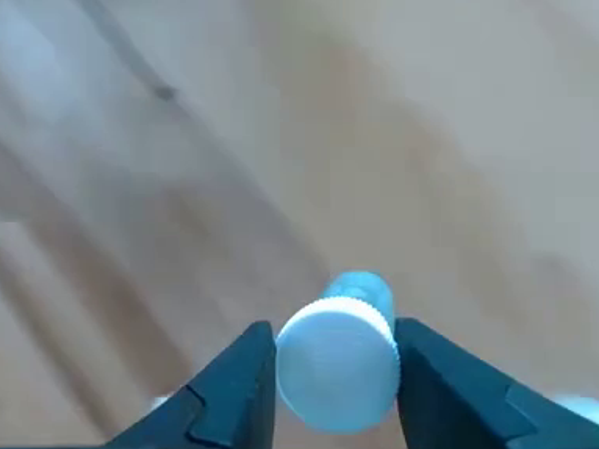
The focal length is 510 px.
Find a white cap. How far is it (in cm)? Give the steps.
Position in the image: (337, 352)
Opposite edges: (338, 298), (338, 432)
Apparent size = 432 - 298 = 134 px
Physical size ~ 2.7 cm
Depth = focal length * physical size / apparent size = 510 * 2.7 / 134 = 10.3 cm
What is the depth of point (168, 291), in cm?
38.1
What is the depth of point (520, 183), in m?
0.22
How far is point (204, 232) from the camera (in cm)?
38.4
